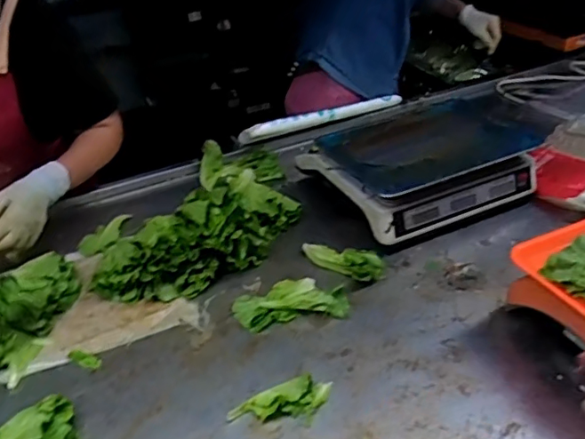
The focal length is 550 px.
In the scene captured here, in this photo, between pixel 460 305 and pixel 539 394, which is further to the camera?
pixel 460 305

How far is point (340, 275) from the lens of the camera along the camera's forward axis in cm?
86.9

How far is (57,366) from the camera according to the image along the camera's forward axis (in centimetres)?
74.3

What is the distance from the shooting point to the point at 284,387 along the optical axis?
2.184ft

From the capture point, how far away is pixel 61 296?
0.863 metres

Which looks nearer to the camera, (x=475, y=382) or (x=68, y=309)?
(x=475, y=382)

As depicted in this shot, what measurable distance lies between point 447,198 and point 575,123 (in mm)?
487

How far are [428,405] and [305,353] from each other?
0.556 ft

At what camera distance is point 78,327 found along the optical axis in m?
0.810

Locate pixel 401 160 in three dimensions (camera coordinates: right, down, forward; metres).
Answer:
(0.188, -0.102, 0.957)

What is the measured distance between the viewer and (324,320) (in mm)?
787

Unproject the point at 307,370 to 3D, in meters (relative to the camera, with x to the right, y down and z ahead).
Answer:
(0.019, 0.195, 0.714)

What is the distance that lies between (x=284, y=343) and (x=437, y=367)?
0.201 meters

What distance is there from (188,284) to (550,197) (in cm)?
64.9

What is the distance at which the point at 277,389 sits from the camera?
26.24 inches

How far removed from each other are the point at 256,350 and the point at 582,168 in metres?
0.758

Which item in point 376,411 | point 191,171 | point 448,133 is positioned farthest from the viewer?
point 191,171

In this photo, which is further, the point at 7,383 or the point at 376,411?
the point at 7,383

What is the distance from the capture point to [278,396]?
0.657 m

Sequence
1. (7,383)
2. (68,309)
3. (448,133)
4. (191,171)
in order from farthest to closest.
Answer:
(191,171)
(448,133)
(68,309)
(7,383)

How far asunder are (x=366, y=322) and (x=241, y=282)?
0.687 ft

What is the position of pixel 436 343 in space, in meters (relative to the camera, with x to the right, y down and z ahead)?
(0.192, 0.165, 0.739)

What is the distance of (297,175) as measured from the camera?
1.128 m
